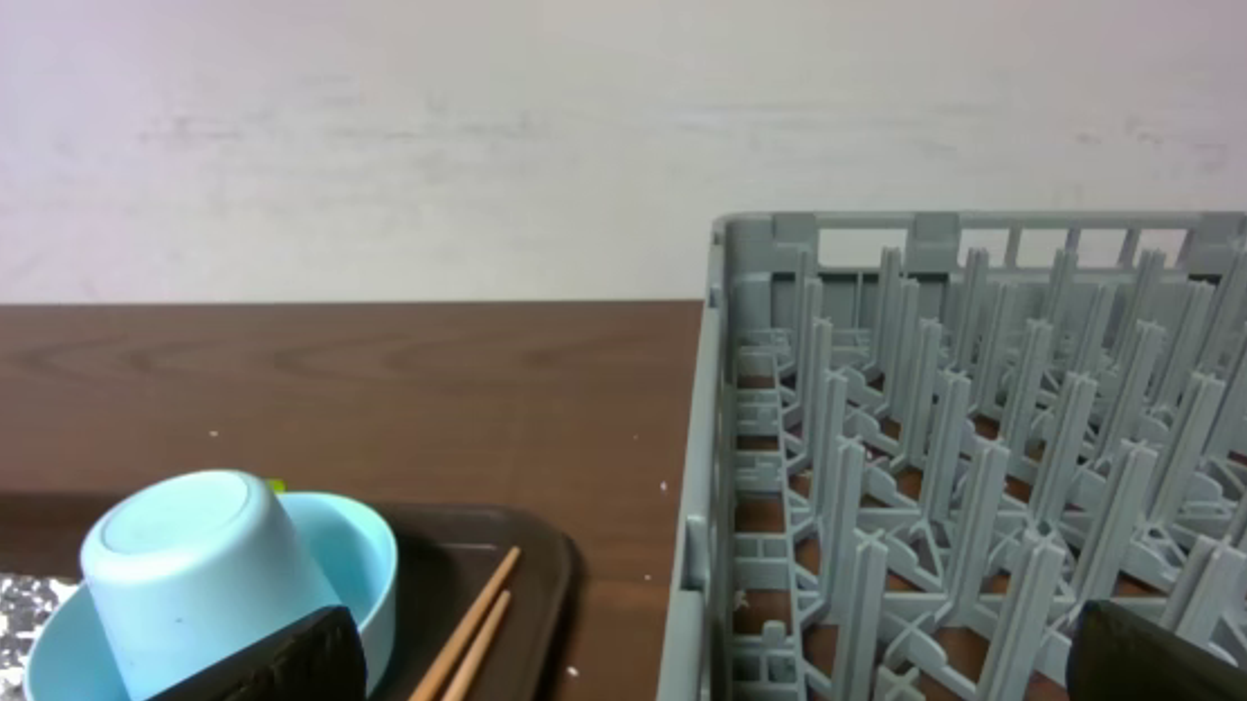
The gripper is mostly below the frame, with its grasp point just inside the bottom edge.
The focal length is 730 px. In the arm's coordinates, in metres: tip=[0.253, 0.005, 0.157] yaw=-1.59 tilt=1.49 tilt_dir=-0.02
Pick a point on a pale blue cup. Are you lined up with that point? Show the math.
Pale blue cup: at (203, 574)
Going straight down, the gripper lands: below the image
Offset right in the image ≈ -0.161 m
Offset up in the image ≈ 0.108 m
Image right, in the arm's axes = (cos(yaw), sin(yaw)) = (cos(-1.59), sin(-1.59)) = (-0.019, -1.000)
Image up, in the arm's axes = (-sin(yaw), cos(yaw)) = (1.000, -0.019)
Move = offset right × image right + offset up × image up = -0.161 × (-0.019, -1.000) + 0.108 × (1.000, -0.019) = (0.111, 0.159) m
Goal = tip + move = (0.253, 0.005) + (0.111, 0.159) = (0.364, 0.164) m
Length of the move = √(0.111² + 0.159²) = 0.194 m
Lined up (within 0.02 m)? 0.194 ≥ 0.02, so no
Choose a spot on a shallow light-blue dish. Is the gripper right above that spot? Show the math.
Shallow light-blue dish: at (73, 681)
Going straight down, the gripper lands: below the image
Offset right in the image ≈ -0.222 m
Offset up in the image ≈ 0.105 m
Image right, in the arm's axes = (cos(yaw), sin(yaw)) = (cos(-1.59), sin(-1.59)) = (-0.019, -1.000)
Image up, in the arm's axes = (-sin(yaw), cos(yaw)) = (1.000, -0.019)
Move = offset right × image right + offset up × image up = -0.222 × (-0.019, -1.000) + 0.105 × (1.000, -0.019) = (0.109, 0.220) m
Goal = tip + move = (0.253, 0.005) + (0.109, 0.220) = (0.362, 0.225) m
Length of the move = √(0.109² + 0.220²) = 0.246 m
Lined up (within 0.02 m)? 0.246 ≥ 0.02, so no
